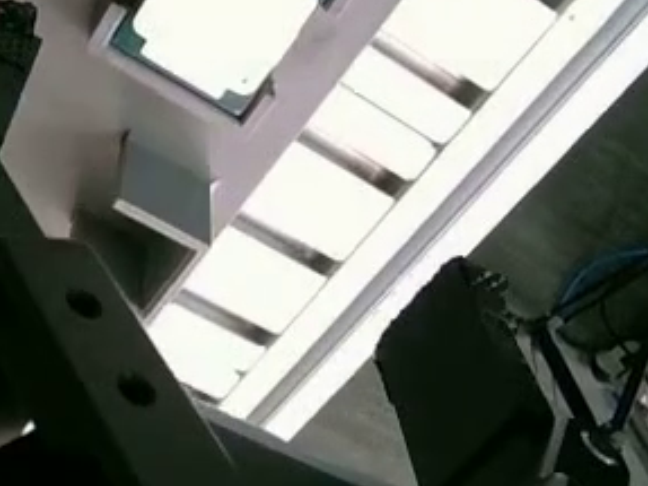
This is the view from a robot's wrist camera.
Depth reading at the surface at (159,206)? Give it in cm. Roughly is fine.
27 centimetres
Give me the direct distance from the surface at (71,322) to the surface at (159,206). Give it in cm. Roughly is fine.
19 centimetres
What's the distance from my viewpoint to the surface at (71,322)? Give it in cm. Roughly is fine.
8 centimetres
